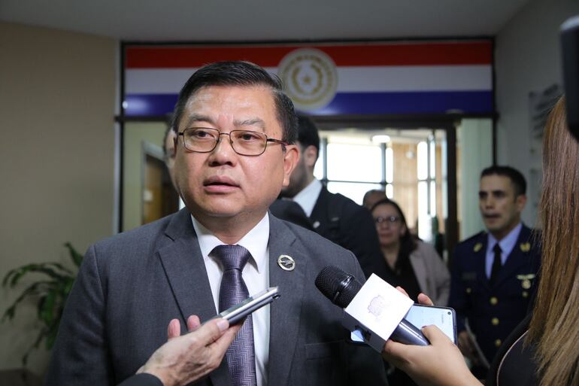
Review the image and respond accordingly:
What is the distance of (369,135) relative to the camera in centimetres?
713

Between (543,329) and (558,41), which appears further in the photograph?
(558,41)

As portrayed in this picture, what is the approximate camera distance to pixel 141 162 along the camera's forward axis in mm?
5543

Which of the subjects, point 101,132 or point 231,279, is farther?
point 101,132

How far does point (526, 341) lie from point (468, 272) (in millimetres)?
2007

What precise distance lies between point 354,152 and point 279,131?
6158 millimetres

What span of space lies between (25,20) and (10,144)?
1017 mm

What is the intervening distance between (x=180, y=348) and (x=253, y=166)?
0.48m

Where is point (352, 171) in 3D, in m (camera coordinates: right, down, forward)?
(0.70, -0.24, 6.93)

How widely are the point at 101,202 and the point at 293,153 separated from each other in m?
4.12

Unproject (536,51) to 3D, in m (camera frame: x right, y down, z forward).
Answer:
(1.75, -1.00, 4.39)

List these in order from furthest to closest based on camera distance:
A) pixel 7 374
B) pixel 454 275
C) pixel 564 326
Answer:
pixel 7 374 > pixel 454 275 > pixel 564 326

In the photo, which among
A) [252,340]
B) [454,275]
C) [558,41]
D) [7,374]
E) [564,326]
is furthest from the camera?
[7,374]

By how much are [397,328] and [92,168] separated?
15.1ft

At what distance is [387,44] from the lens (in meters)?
5.42

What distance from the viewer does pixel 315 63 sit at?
5.43 m

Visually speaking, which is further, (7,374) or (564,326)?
(7,374)

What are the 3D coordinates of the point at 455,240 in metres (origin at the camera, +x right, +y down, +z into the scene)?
(1.41, 0.40, 5.28)

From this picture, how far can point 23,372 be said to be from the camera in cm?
477

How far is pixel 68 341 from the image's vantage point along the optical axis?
1.29 m

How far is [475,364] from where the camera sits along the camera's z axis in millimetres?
3029

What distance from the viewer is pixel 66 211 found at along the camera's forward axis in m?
5.23

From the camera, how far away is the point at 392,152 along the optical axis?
24.5 ft
